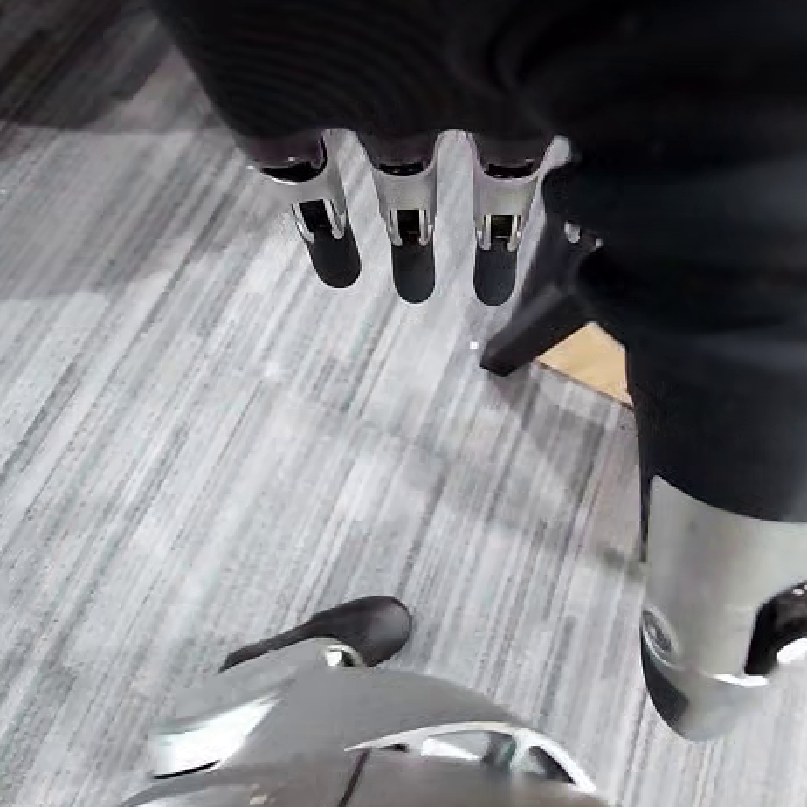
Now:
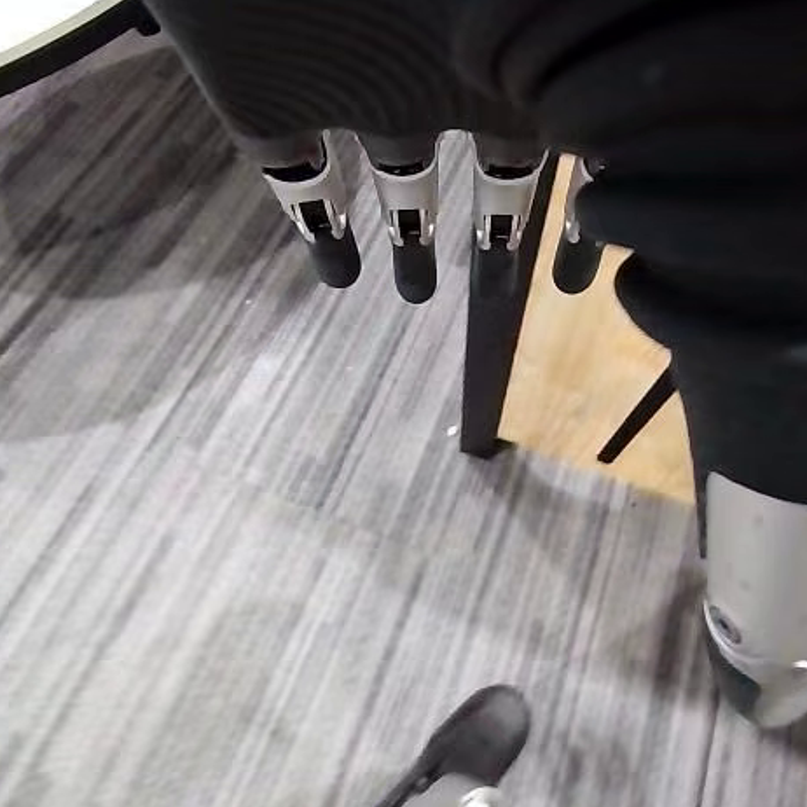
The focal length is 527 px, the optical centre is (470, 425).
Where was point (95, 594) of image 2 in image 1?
[100, 485]
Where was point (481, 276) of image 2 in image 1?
on the gripper
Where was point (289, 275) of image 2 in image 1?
hidden
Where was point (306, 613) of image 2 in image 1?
[337, 509]
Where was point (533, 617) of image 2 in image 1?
[538, 517]
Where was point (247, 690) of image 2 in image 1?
[283, 579]
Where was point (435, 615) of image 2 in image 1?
[457, 513]
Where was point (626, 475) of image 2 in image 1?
[619, 401]
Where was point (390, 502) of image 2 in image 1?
[414, 409]
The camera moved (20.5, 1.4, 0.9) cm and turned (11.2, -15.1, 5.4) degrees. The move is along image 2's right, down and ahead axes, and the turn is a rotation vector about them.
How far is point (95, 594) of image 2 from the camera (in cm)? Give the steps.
Same point in image 1: (100, 485)
Lens distortion: small
Without the rotation = (100, 485) rotated by (-11.2, 15.1, -5.4) degrees = (278, 604)
Parallax in x = 278 − 95 = 183 px
Pixels from centre = 278 − 470 = -192 px
Depth = (focal length × move right − pixels from centre × move ahead) ÷ parallax = (527 × 20.5 − (-192) × 0.9) ÷ 183 = (10803.5 − (-172.8)) ÷ 183 = 10976.3 ÷ 183 = 60.0 cm
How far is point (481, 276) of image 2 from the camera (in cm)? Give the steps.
Same point in image 1: it moves with the camera, so can't triangulate
Depth by eye ≈ 16.6 cm
